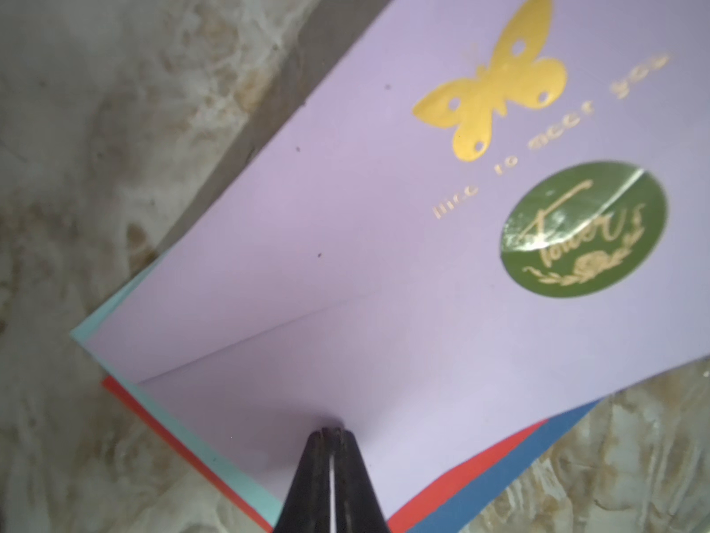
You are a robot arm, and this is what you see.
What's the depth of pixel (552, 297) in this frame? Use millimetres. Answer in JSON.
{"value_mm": 95}

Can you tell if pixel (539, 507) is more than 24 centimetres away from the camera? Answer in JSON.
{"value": false}

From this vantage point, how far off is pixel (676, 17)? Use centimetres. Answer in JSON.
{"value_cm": 7.5}

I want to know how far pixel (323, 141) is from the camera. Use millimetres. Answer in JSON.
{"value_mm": 78}

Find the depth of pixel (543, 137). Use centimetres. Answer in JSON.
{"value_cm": 8.0}

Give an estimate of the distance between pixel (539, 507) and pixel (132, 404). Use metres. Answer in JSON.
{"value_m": 0.156}

